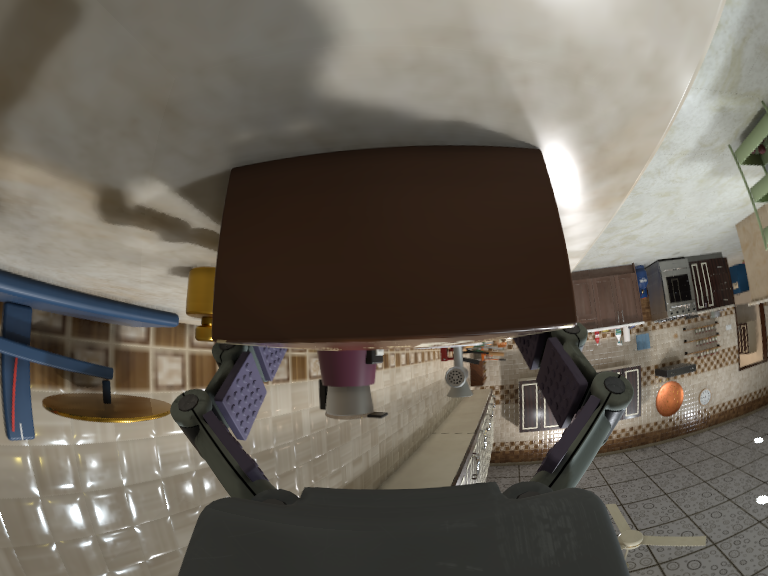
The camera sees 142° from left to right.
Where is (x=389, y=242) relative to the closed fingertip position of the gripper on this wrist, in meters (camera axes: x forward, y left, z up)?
(-0.069, 0.005, 0.025)

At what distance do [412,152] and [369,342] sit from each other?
4.9 centimetres

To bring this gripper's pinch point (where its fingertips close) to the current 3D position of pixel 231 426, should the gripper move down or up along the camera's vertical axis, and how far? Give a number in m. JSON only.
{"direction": "down", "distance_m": 0.033}

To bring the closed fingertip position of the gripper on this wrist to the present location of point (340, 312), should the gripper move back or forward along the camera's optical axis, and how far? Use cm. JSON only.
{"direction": "back", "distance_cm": 7.2}

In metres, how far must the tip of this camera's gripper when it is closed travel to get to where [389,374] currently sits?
1.334

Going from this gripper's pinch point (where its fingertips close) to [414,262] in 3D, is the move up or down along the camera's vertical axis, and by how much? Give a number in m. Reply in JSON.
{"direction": "up", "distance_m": 0.020}

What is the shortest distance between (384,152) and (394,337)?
0.154ft

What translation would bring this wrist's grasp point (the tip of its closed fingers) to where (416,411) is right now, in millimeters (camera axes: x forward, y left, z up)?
(1594, -186, -719)

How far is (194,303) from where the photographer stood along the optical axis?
0.534ft

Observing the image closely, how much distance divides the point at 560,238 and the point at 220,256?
8.6cm

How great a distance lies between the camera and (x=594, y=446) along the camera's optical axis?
0.064 meters

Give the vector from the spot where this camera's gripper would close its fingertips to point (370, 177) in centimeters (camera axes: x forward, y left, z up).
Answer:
(-6.5, 1.0, 4.2)

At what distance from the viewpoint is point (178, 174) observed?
7.7cm

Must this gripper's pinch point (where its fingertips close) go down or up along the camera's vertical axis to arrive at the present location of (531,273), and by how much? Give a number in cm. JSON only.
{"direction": "up", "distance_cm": 1.8}

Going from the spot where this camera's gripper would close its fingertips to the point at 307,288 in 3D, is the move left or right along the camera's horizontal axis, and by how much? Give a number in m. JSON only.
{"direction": "left", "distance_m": 0.024}

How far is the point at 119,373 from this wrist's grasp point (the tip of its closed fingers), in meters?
0.500

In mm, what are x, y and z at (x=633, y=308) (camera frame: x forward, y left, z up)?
(3437, -3586, -295)

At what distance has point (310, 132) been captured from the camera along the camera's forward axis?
0.069 metres

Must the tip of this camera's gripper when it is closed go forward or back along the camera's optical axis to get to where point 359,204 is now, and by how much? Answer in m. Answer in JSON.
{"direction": "back", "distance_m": 0.067}

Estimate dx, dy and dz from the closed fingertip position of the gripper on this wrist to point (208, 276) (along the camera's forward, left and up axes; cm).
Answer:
(2.9, 11.3, 2.2)
